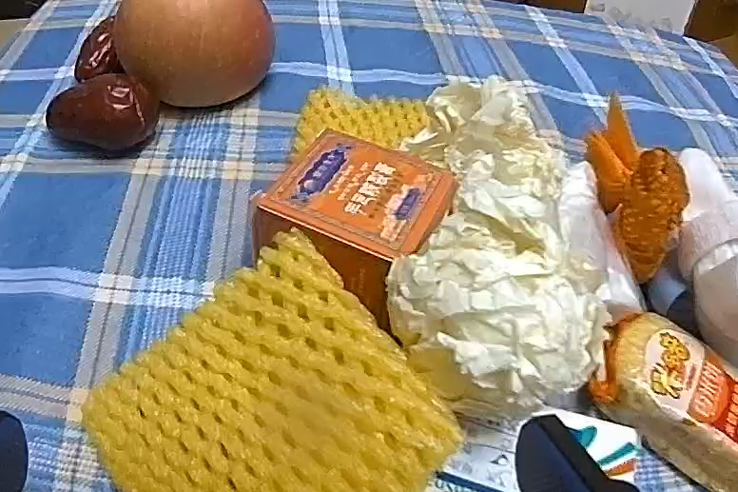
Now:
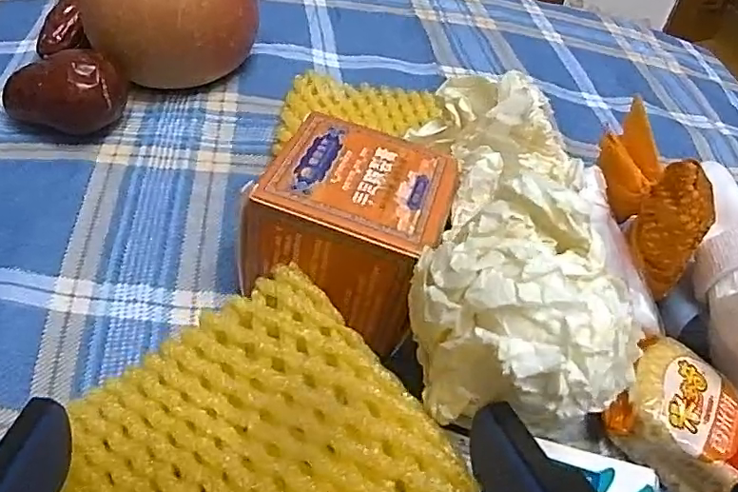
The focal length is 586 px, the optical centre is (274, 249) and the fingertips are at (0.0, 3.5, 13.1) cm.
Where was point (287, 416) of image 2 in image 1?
[292, 377]
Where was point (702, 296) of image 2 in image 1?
[687, 273]
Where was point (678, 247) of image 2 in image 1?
[653, 230]
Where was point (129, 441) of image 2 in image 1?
[159, 406]
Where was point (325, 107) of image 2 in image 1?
[336, 118]
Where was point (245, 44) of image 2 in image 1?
[263, 64]
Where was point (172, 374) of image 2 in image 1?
[193, 344]
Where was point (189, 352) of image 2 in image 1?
[206, 323]
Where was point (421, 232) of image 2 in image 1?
[402, 240]
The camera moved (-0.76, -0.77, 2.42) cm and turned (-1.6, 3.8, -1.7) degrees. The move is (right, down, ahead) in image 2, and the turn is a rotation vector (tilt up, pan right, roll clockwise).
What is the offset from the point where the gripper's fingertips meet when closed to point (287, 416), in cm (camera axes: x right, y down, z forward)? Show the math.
Match in image 1: (292, 377)
Lens distortion: small
Corrected for the turn = (292, 377) rotated by (1.6, -3.8, 1.7) degrees = (250, 360)
Shift in y = 360 − 416 = -56 px
Pixels from centre = 360 − 249 = 111 px
Depth = (focal length × move down − pixels from centre × move ahead) ÷ shift = (586 × (-0.77) − 111 × 2.42) ÷ (-56) = (-451.22 − 268.62) ÷ (-56) = -719.84 ÷ (-56) = 12.9 cm
Right of the camera = (x − centre x) × depth ÷ focal length = (287 − 274) × 12.9 ÷ 586 = 0.3 cm
Down from the camera = (y − centre y) × depth ÷ focal length = (416 − 249) × 12.9 ÷ 586 = 3.7 cm
Offset = (right, down, depth) − fingertips = (0.3, 3.7, 12.9) − (0.0, 3.5, 13.1) = (0.3, 0.2, -0.2) cm
Is that point where the fingertips would close? yes
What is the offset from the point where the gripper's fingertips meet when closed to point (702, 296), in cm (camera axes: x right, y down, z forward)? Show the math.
Match in image 1: (687, 273)
Lens distortion: too large to triangulate
Estimated depth ≈ 16.0 cm
Right of the camera ≈ 14.5 cm
Down from the camera ≈ 1.6 cm
Offset = (right, down, depth) − fingertips = (14.5, 1.6, 16.0) − (0.0, 3.5, 13.1) = (14.5, -1.9, 2.9) cm
Is that point where the fingertips would close? no
